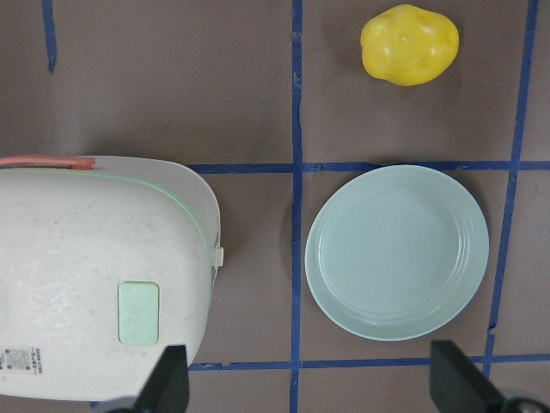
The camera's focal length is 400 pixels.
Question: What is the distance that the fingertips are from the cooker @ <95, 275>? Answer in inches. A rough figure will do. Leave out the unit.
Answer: 6

